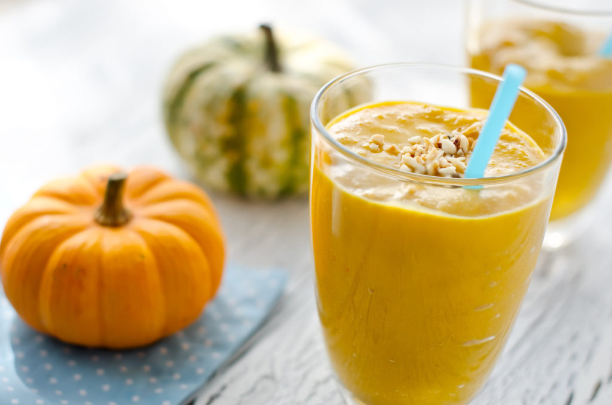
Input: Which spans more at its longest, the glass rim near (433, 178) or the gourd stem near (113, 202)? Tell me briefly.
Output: bigger is the glass rim
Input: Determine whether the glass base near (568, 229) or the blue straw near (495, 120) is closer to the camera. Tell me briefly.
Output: the blue straw
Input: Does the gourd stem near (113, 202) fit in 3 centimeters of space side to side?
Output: yes
